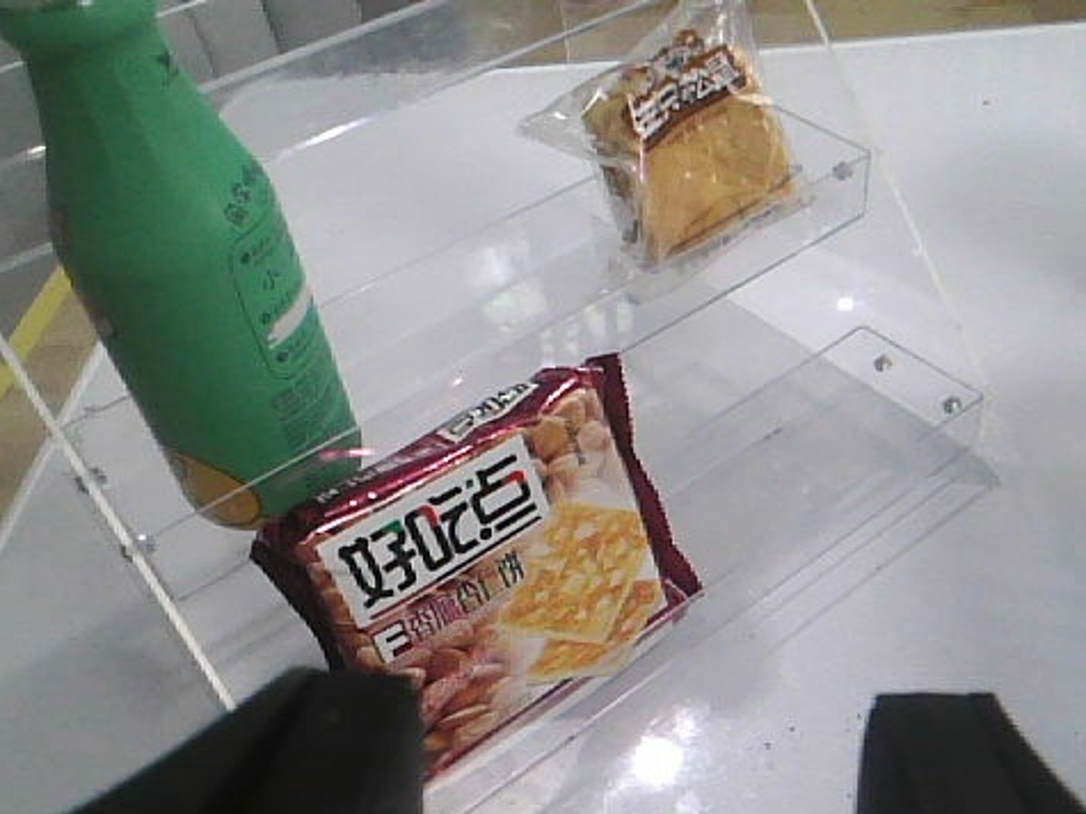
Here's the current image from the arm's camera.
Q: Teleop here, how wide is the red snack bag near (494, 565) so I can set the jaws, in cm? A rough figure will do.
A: That'd be about 14 centimeters.
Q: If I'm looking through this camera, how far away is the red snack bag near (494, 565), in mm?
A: About 397 millimeters.
